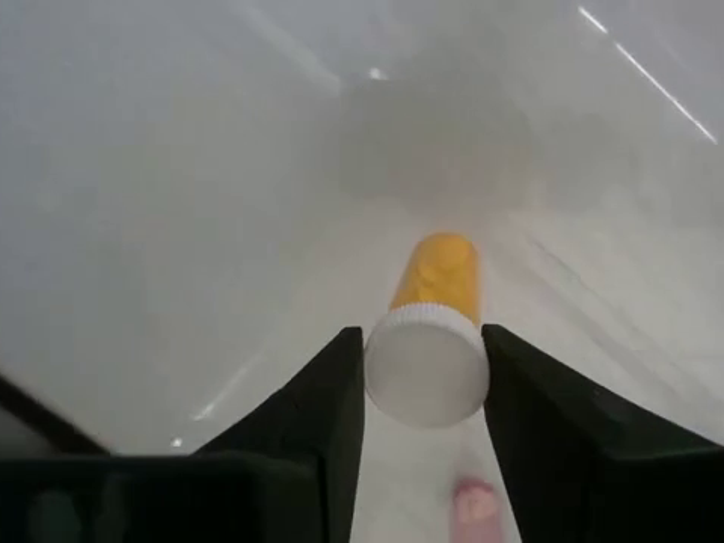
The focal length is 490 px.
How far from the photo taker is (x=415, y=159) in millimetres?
180

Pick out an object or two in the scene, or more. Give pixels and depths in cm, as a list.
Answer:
- amber bottle (436,275): 12.5 cm

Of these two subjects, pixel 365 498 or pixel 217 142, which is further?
pixel 365 498

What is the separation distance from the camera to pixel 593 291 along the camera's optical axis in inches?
7.26

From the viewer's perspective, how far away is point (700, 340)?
0.183 metres

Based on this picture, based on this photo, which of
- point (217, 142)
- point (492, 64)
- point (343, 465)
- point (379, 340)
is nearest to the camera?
point (343, 465)

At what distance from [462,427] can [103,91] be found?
0.203 metres

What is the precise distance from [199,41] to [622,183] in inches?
6.25

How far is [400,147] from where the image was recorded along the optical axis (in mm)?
179

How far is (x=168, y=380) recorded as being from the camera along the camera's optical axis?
0.796 ft

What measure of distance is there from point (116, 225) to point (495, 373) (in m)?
0.183

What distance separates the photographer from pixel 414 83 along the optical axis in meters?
0.170

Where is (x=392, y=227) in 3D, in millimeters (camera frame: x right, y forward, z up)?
(12, 191, 17)

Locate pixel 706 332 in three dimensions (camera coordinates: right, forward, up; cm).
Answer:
(13.2, 18.1, -2.3)

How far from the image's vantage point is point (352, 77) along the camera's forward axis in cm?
17.4

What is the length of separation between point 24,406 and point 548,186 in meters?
0.282

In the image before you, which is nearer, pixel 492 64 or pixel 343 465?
pixel 343 465

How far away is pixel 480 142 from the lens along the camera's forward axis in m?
0.173
